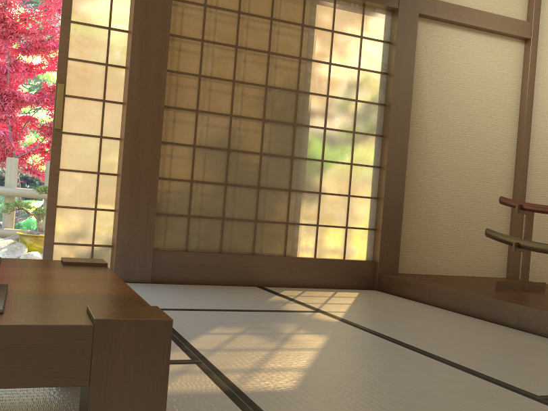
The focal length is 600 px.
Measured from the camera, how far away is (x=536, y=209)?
4.14 meters

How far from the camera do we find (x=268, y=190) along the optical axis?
14.7ft

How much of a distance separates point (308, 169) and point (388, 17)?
141 cm

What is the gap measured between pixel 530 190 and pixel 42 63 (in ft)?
19.4

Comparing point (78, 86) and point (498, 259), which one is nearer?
point (78, 86)

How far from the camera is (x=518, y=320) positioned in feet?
11.3

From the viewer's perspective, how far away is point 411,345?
268 centimetres

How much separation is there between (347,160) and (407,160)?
546 mm

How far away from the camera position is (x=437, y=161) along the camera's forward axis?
5.03 m

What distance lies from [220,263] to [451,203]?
82.2 inches

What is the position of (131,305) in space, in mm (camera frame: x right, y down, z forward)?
(-265, 187, 1105)

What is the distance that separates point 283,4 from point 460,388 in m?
3.29

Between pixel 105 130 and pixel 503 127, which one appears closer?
pixel 105 130

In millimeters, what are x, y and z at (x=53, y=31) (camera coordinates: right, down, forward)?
(-2305, -1818, 6212)

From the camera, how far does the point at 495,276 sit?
17.4ft

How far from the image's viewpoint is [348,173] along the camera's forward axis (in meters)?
4.73

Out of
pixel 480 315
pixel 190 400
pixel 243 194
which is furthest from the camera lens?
pixel 243 194

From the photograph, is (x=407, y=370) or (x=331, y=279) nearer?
(x=407, y=370)

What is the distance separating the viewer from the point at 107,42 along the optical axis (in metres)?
4.11

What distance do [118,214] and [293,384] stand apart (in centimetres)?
238

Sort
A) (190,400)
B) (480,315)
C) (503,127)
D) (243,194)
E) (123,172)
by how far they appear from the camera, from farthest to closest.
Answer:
1. (503,127)
2. (243,194)
3. (123,172)
4. (480,315)
5. (190,400)

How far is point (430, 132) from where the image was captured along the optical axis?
500cm

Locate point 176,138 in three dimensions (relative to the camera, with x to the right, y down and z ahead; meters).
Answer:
(-0.69, -0.47, 4.20)
